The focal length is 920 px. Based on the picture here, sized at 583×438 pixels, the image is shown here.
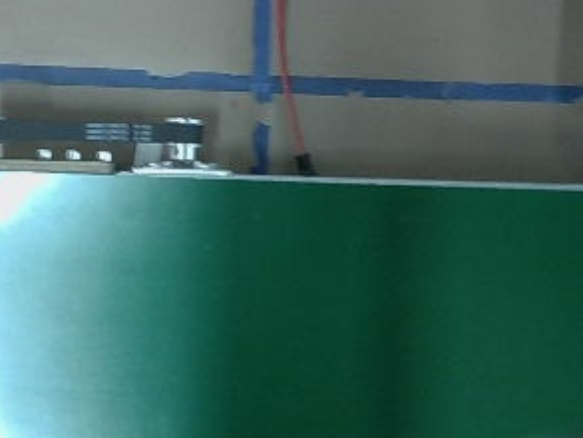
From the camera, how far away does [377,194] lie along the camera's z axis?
0.449 meters

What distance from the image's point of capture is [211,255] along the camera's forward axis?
1.462 ft

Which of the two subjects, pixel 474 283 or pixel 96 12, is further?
pixel 96 12

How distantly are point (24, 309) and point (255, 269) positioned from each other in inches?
4.44

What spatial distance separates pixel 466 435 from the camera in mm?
468

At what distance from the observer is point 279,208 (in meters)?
0.446

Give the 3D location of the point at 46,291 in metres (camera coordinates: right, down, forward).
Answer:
(-0.118, 0.035, 0.440)

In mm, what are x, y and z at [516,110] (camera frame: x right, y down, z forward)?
(127, -61, 525)

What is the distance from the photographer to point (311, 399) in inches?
18.02

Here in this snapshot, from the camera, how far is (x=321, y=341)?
17.92 inches

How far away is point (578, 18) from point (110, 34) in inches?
10.29

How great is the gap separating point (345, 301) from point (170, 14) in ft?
0.605

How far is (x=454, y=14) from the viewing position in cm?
51.6

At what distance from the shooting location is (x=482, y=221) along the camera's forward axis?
456mm

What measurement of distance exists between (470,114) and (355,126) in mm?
66

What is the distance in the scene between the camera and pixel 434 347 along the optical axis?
0.461m

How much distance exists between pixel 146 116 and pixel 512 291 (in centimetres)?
21.5

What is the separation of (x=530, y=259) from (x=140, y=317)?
19.3cm

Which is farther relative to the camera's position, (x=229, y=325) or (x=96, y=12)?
(x=96, y=12)

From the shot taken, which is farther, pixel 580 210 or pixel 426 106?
pixel 426 106

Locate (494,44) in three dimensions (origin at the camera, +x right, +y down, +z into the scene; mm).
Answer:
(113, -98, 520)
